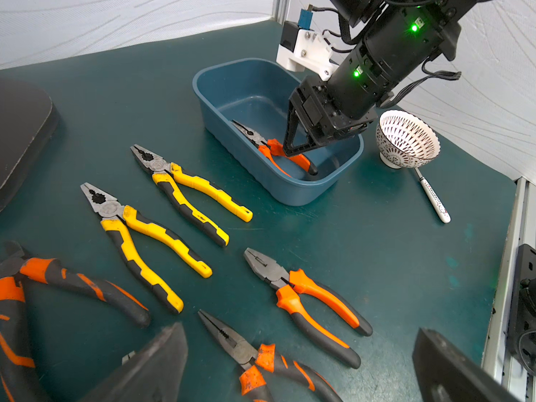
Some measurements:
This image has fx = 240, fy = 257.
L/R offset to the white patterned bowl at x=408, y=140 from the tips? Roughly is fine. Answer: Right by 20 centimetres
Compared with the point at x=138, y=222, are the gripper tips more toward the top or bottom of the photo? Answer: Bottom
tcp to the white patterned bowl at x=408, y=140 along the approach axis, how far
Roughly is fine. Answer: 40 centimetres
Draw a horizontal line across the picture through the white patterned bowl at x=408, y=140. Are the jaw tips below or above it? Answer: Below
